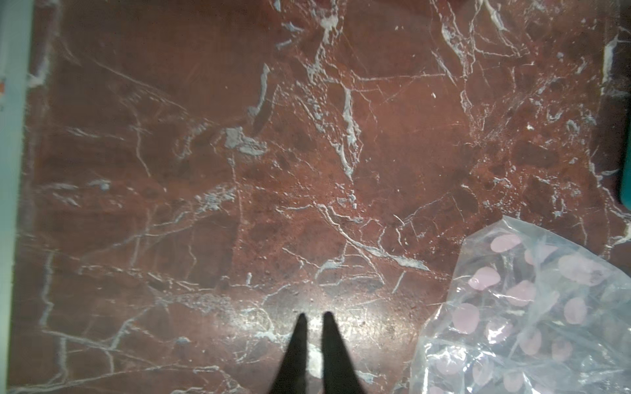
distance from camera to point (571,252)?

Maybe 22.1 centimetres.

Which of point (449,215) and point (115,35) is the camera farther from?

Point (449,215) is the more distant one.

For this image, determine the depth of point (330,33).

Roughly 17.1 centimetres from the viewpoint.

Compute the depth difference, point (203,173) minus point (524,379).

Around -5.9 centimetres, I think.

